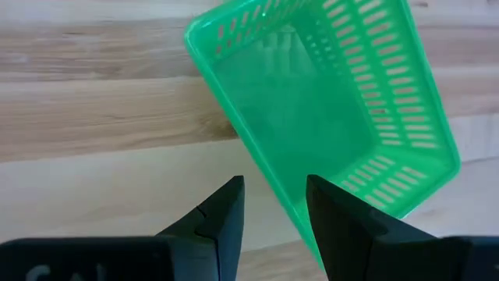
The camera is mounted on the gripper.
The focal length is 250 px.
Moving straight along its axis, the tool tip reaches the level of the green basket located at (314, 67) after 9.5 cm.
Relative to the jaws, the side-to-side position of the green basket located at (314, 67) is 3.5 cm to the right.
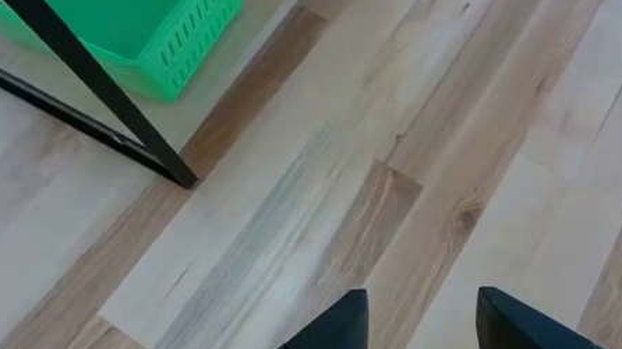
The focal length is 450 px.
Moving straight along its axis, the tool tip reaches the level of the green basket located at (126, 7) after 25.7 cm.
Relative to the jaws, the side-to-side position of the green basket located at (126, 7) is 19.2 cm to the left.
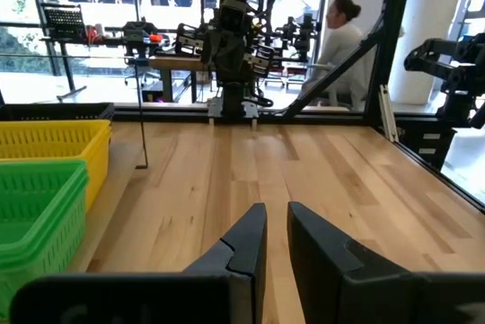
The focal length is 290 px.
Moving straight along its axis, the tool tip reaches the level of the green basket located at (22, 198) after 16.0 cm.
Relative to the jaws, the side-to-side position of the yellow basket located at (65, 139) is 24.1 cm to the left.
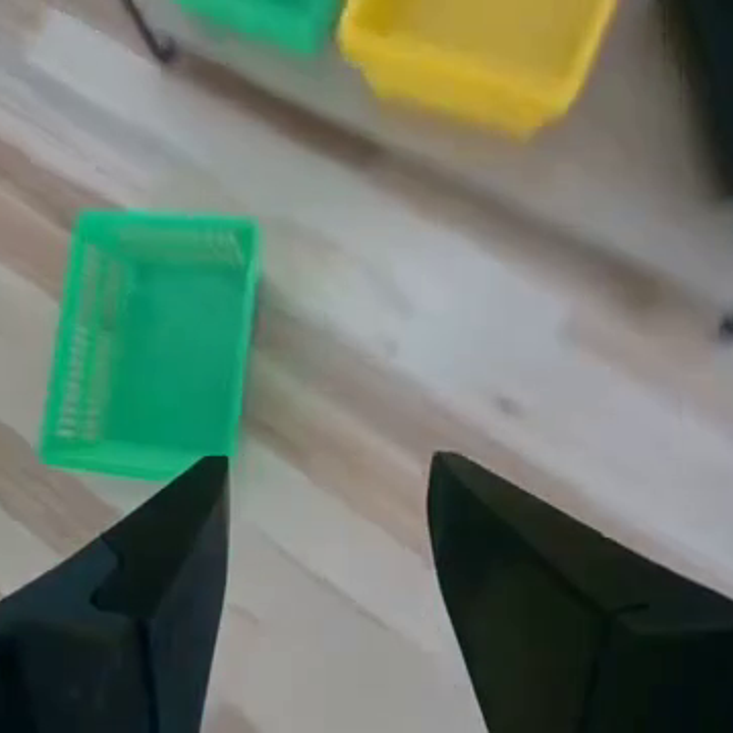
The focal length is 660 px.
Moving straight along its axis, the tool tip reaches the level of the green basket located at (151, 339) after 30.5 cm.
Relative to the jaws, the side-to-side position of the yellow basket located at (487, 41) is 10.8 cm to the right.
